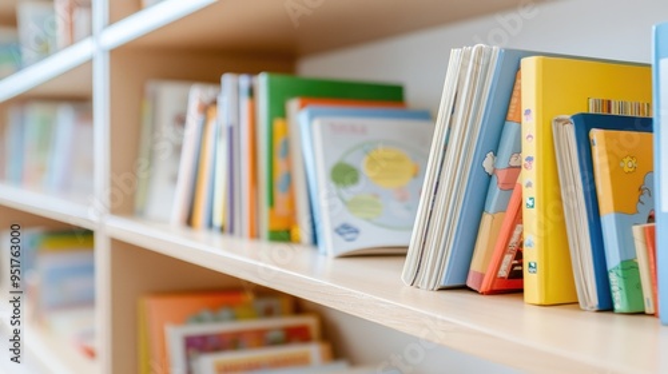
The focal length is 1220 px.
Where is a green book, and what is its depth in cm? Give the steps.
Pixel: (279, 144)
Endpoints: (259, 233), (326, 79)
Span in pixels = sqrt((326 - 259)**2 + (233 - 79)**2) = 168 px
Real span ~ 25.6 cm
Depth = focal length * real span / span in pixels = 1220 * 25.6 / 168 = 185.9 cm
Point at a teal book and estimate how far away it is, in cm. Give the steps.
Pixel: (623, 206)
Endpoints: (621, 131), (625, 311)
Span in pixels = sqrt((625 - 621)**2 + (311 - 131)**2) = 180 px
Real span ~ 19.3 cm
Depth = focal length * real span / span in pixels = 1220 * 19.3 / 180 = 130.8 cm
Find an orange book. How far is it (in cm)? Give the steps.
Pixel: (298, 162)
Endpoints: (291, 239), (333, 98)
Span in pixels = sqrt((333 - 291)**2 + (239 - 98)**2) = 147 px
Real span ~ 22.1 cm
Depth = focal length * real span / span in pixels = 1220 * 22.1 / 147 = 183.4 cm
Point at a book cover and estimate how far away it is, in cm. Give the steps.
Pixel: (540, 158)
Endpoints: (529, 302), (580, 59)
Span in pixels = sqrt((580 - 529)**2 + (302 - 59)**2) = 248 px
Real span ~ 27.0 cm
Depth = focal length * real span / span in pixels = 1220 * 27.0 / 248 = 132.8 cm
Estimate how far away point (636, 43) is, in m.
1.561
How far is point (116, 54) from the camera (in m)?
2.165
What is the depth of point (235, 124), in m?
1.910
